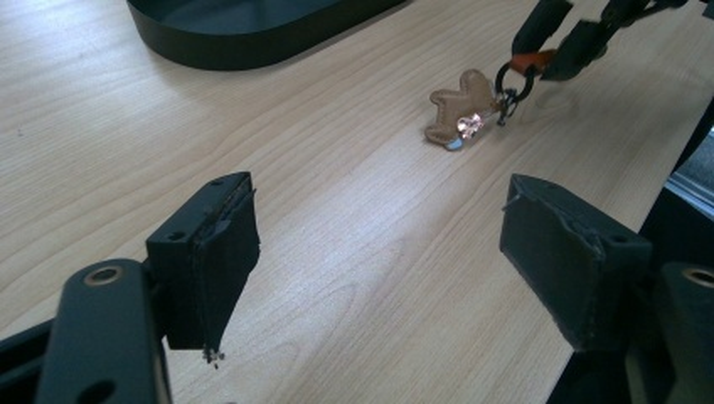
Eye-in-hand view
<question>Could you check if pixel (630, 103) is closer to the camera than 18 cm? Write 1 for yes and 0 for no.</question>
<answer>0</answer>
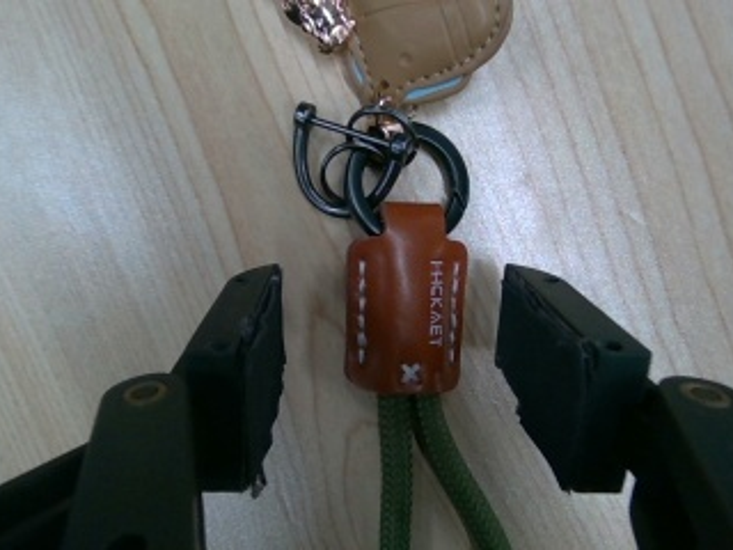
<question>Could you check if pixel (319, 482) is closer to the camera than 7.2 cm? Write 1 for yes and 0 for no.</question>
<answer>0</answer>
